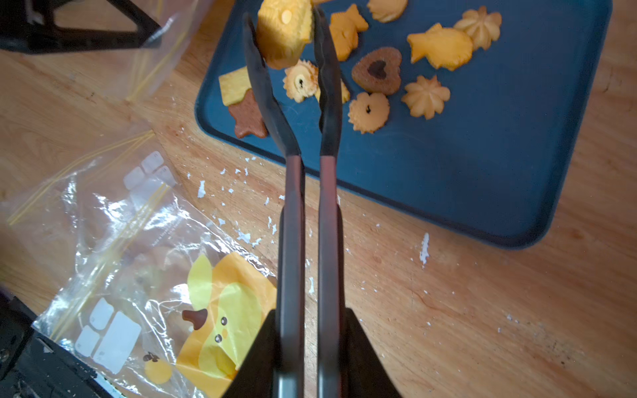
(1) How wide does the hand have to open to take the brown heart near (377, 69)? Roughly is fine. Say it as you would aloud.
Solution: Five centimetres
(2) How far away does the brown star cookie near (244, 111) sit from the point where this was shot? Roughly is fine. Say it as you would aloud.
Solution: Twenty-five centimetres
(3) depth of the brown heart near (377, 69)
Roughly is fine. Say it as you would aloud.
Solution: Twenty-four centimetres
